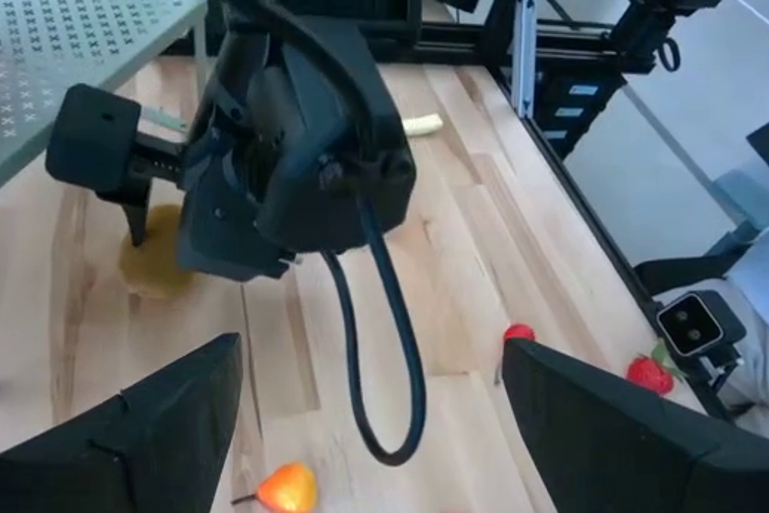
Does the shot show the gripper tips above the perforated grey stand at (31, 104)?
no

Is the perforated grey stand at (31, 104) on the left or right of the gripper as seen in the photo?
left

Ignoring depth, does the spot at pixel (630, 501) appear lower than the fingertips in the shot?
yes

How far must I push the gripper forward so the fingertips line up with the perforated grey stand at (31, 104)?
~7.5 in

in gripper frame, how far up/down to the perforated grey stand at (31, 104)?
up 2.1 in

